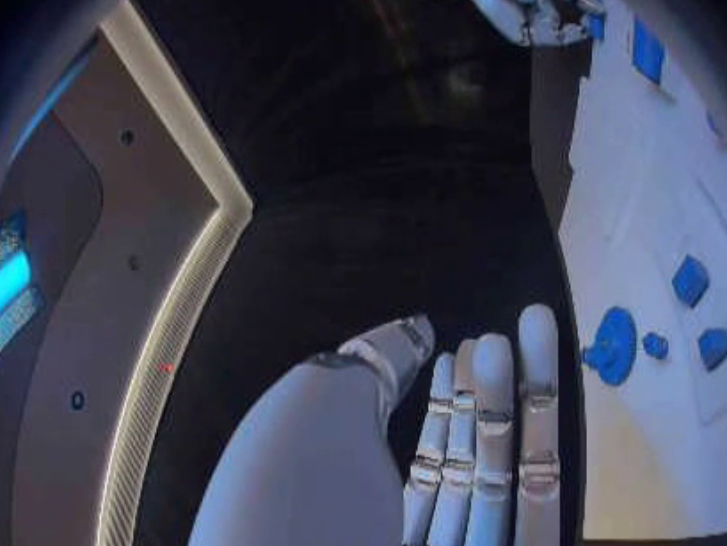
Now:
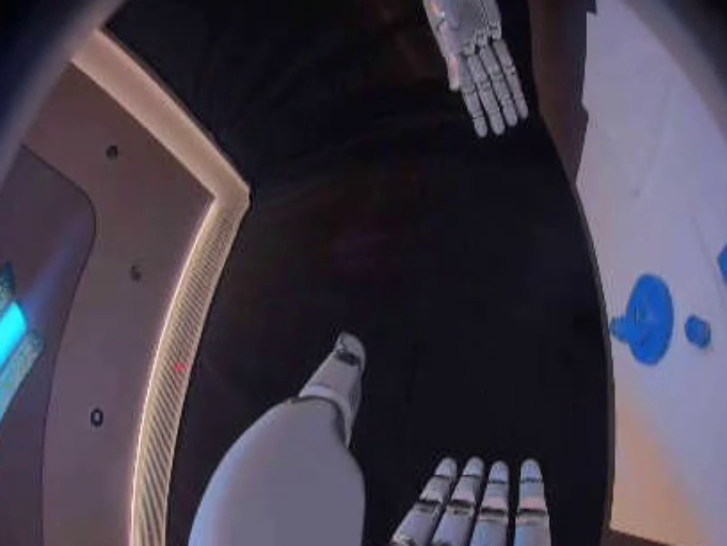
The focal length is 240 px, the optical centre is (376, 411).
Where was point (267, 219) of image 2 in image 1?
[267, 236]
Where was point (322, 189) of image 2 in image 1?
[323, 215]
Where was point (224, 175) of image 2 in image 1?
[231, 186]
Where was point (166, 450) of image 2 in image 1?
[142, 449]
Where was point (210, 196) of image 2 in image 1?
[215, 204]
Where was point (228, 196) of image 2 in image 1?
[232, 207]
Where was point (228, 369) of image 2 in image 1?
[214, 375]
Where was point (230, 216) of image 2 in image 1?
[231, 227]
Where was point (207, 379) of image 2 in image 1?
[191, 383]
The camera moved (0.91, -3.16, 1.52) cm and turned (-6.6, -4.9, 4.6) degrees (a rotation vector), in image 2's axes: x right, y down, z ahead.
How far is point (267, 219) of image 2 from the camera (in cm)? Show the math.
In image 1: (267, 236)
Lens distortion: too large to triangulate
Estimated depth: about 113.5 cm
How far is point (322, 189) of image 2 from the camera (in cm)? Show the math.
In image 1: (323, 215)
Lens distortion: too large to triangulate
Estimated depth: about 95.1 cm
